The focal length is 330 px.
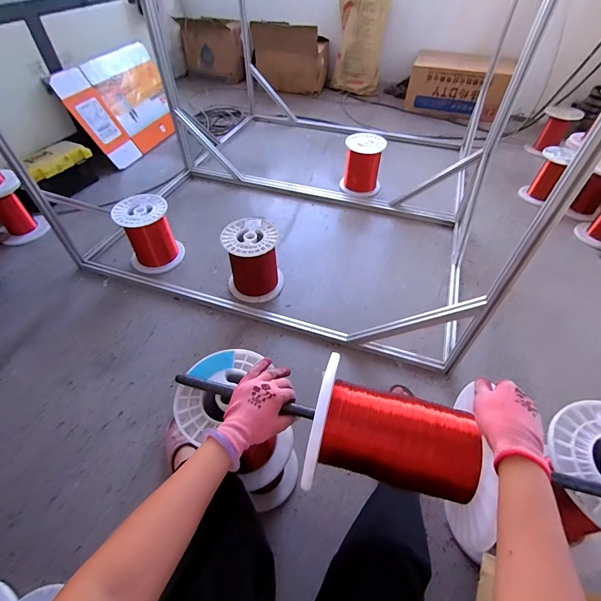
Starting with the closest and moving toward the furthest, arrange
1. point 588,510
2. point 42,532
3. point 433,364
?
point 588,510 → point 42,532 → point 433,364

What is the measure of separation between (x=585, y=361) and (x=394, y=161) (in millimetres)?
1342

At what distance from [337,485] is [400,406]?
0.502m

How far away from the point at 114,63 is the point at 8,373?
1.801 metres

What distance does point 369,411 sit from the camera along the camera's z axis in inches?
17.99

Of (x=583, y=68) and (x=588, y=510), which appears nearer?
(x=588, y=510)

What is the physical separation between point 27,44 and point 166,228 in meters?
1.062

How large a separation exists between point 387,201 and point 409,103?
3.927ft

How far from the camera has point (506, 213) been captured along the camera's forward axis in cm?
162.2

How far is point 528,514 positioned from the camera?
30.3 centimetres

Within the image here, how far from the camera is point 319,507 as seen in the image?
32.35 inches

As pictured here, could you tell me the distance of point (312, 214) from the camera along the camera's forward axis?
1.589 m

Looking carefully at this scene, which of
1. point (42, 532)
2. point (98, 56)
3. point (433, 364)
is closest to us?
point (42, 532)

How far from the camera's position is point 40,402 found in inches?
38.26

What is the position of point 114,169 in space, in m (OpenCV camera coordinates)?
(-1.000, -0.707, 1.798)

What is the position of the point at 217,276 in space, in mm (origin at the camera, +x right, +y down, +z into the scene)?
(-331, -97, 1332)

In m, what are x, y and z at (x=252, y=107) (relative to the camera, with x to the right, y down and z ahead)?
(-0.318, -1.280, 2.212)

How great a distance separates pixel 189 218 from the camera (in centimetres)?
167.9

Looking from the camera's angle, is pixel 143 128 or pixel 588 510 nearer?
pixel 588 510

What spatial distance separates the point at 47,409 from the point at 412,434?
3.395ft

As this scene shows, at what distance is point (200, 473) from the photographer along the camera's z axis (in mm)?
411

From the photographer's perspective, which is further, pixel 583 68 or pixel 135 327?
pixel 583 68

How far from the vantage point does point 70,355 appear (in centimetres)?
109.0
